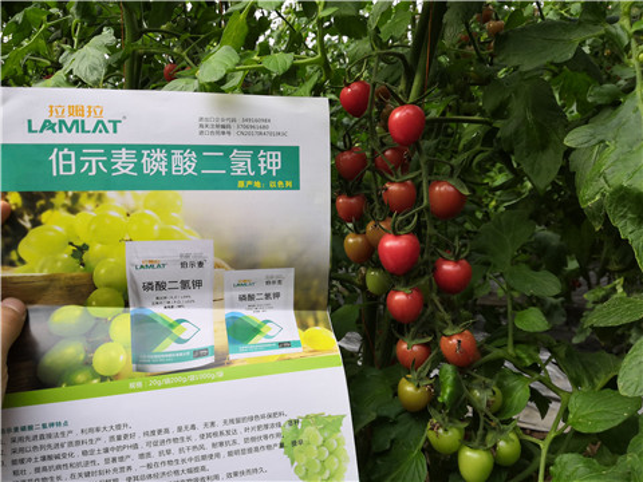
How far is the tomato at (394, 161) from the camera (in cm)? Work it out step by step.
Edges: (374, 160), (410, 160)
True size ~ 3.2 cm
Size in pixels = 410 - 374 = 36 px
Focal length ~ 500 px
Depth = focal length * true size / size in pixels = 500 * 3.2 / 36 = 44.4 cm
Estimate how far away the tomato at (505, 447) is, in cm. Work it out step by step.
Edges: (509, 431), (509, 466)
True size ~ 2.9 cm
Size in pixels = 466 - 431 = 35 px
Depth = focal length * true size / size in pixels = 500 * 2.9 / 35 = 41.4 cm
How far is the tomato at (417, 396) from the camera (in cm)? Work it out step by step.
Edges: (397, 394), (432, 394)
True size ~ 2.9 cm
Size in pixels = 432 - 397 = 35 px
Depth = focal length * true size / size in pixels = 500 * 2.9 / 35 = 41.4 cm
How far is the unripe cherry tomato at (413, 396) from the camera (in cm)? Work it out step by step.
Edges: (397, 394), (432, 394)
True size ~ 2.9 cm
Size in pixels = 432 - 397 = 35 px
Depth = focal length * true size / size in pixels = 500 * 2.9 / 35 = 41.4 cm
